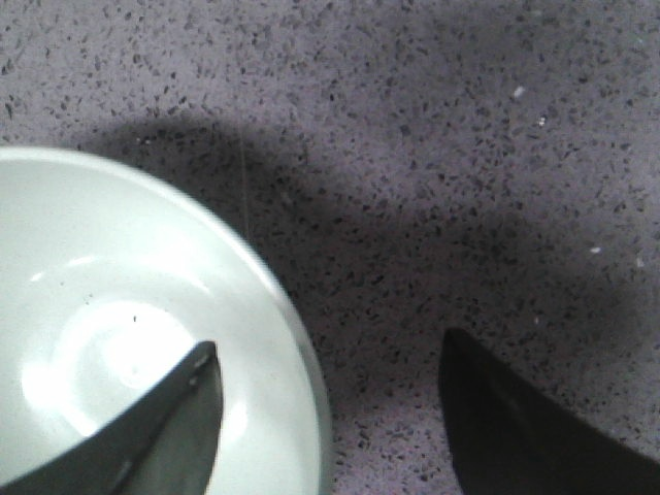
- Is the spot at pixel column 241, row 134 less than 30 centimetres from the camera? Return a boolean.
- True
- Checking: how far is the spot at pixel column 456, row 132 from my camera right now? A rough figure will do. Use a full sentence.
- Relative to the camera, the spot at pixel column 456, row 132 sits at a depth of 16 centimetres.
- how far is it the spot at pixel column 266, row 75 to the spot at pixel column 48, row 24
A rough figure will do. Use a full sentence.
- The Euclidean distance from the spot at pixel column 266, row 75 to the spot at pixel column 48, row 24 measures 7 centimetres.
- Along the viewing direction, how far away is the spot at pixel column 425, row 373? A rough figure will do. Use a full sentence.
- In this image, the depth of the spot at pixel column 425, row 373 is roughly 16 centimetres.
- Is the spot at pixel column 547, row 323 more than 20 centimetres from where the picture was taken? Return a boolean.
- False
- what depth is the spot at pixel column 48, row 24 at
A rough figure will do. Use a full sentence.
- The spot at pixel column 48, row 24 is at a depth of 16 centimetres.
